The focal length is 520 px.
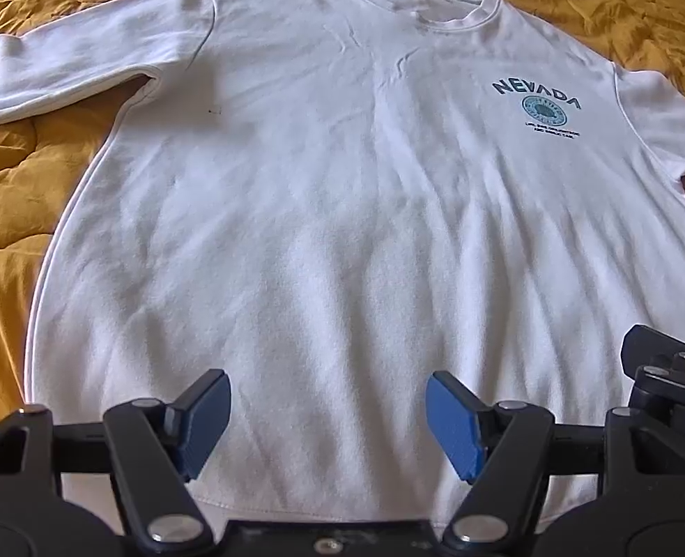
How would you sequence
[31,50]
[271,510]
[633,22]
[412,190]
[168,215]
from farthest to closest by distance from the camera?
[633,22] > [31,50] > [412,190] > [168,215] > [271,510]

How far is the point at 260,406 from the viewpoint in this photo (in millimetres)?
247

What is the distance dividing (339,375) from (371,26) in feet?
1.22

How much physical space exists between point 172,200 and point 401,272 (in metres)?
0.15

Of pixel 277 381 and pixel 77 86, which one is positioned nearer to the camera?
pixel 277 381

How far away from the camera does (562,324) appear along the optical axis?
0.960ft

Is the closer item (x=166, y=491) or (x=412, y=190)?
(x=166, y=491)

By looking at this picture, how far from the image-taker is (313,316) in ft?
0.90

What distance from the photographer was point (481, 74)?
0.46 m

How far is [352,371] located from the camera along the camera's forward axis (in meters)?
0.26

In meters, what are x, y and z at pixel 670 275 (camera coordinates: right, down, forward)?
(0.244, 0.000, 0.329)

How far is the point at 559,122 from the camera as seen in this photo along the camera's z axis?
17.16 inches

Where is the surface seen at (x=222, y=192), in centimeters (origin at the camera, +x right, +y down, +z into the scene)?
(-7.6, -5.4, 31.8)

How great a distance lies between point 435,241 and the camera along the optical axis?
315mm

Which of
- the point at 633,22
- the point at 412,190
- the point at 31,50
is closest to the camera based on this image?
the point at 412,190

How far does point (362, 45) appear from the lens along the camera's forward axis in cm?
45.5

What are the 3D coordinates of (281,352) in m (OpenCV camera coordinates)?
(-0.031, 0.038, 0.260)

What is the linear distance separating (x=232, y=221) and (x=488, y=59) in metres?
0.34

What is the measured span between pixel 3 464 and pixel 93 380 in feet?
0.59

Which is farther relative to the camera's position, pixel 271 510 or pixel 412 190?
pixel 412 190

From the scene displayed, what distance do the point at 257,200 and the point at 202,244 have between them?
0.160ft

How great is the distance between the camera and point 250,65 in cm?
41.3

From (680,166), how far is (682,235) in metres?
0.09
